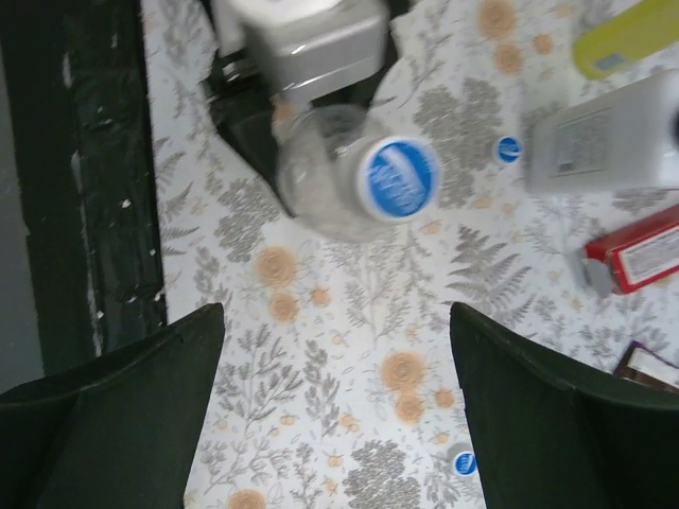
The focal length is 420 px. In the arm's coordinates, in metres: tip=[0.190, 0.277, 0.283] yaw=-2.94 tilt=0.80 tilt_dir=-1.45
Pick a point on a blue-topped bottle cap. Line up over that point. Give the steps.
Blue-topped bottle cap: at (399, 170)
Going straight down, the gripper lands at: (316, 258)
Gap right in the image ≈ 0.019 m
Gap up in the image ≈ 0.048 m
Image right, in the arm's axes = (cos(yaw), sin(yaw)) = (cos(-2.94), sin(-2.94)) = (-0.980, -0.200)
Image up, in the arm's axes = (-sin(yaw), cos(yaw)) = (0.200, -0.980)
Move = gap right × image right + gap up × image up = 0.019 × (-0.980, -0.200) + 0.048 × (0.200, -0.980) = (-0.009, -0.051) m
New position = tip + move = (0.190, 0.277) + (-0.009, -0.051) = (0.181, 0.226) m
Length of the move = √((-0.009)² + (-0.051)²) = 0.052 m
Lined up to begin with (within 0.02 m)? 0.052 ≥ 0.02, so no
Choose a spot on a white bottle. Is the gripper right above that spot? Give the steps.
White bottle: at (613, 142)
Going straight down, the gripper lands at: (316, 258)
Gap right in the image ≈ 0.214 m
Gap up in the image ≈ 0.094 m
Image right, in the arm's axes = (cos(yaw), sin(yaw)) = (cos(-2.94), sin(-2.94)) = (-0.980, -0.200)
Image up, in the arm's axes = (-sin(yaw), cos(yaw)) = (0.200, -0.980)
Move = gap right × image right + gap up × image up = 0.214 × (-0.980, -0.200) + 0.094 × (0.200, -0.980) = (-0.191, -0.135) m
New position = tip + move = (0.190, 0.277) + (-0.191, -0.135) = (-0.001, 0.142) m
Length of the move = √((-0.191)² + (-0.135)²) = 0.234 m
Lined up (within 0.02 m)? 0.234 ≥ 0.02, so no
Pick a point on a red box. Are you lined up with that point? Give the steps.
Red box: at (638, 255)
Going straight down, the gripper lands at: (316, 258)
Gap right in the image ≈ 0.311 m
Gap up in the image ≈ 0.006 m
Image right, in the arm's axes = (cos(yaw), sin(yaw)) = (cos(-2.94), sin(-2.94)) = (-0.980, -0.200)
Image up, in the arm's axes = (-sin(yaw), cos(yaw)) = (0.200, -0.980)
Move = gap right × image right + gap up × image up = 0.311 × (-0.980, -0.200) + 0.006 × (0.200, -0.980) = (-0.304, -0.068) m
New position = tip + move = (0.190, 0.277) + (-0.304, -0.068) = (-0.114, 0.209) m
Length of the move = √((-0.304)² + (-0.068)²) = 0.312 m
Lined up (within 0.02 m)? 0.312 ≥ 0.02, so no
